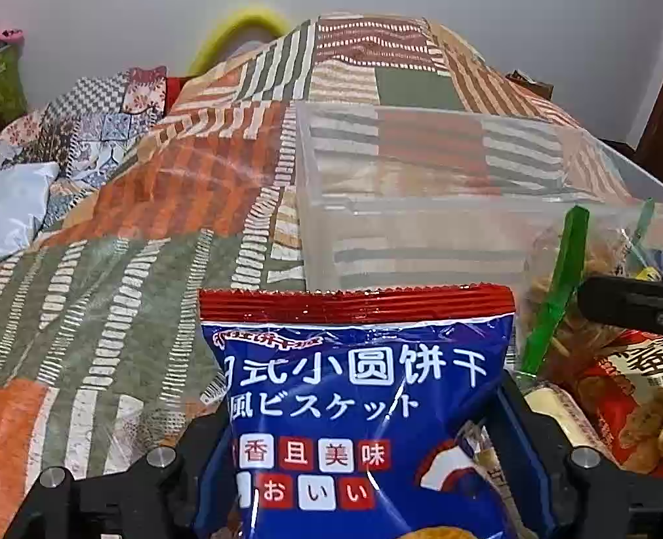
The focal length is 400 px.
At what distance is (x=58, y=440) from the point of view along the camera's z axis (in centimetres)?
13.8

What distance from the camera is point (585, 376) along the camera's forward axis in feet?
0.467

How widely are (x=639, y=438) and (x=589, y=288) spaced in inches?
2.42

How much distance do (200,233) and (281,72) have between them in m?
0.344

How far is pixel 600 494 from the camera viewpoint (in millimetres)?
55

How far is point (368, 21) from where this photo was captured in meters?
0.591

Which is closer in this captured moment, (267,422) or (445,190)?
(267,422)

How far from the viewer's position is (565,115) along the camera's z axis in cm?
50.7

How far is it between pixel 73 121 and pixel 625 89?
2.426 meters

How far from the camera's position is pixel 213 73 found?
2.473 feet

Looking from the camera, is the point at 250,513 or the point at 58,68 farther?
the point at 58,68

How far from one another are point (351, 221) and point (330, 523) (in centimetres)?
10.3

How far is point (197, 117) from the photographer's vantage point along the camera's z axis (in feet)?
1.384

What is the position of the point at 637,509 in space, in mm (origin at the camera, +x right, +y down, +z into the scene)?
(59, 48, 51)

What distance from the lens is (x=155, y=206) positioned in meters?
0.280

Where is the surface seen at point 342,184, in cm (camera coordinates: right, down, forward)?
(0.9, -7.0, 33.0)

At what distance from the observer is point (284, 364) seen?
8.9 cm

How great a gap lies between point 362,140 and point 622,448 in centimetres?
32.8

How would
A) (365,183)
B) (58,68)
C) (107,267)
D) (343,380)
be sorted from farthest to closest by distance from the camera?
1. (58,68)
2. (365,183)
3. (107,267)
4. (343,380)

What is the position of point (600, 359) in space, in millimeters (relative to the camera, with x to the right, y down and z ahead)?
(115, 39, 143)

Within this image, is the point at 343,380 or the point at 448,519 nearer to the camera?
the point at 448,519

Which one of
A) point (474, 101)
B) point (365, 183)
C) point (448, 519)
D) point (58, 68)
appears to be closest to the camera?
point (448, 519)

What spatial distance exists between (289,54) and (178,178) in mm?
313
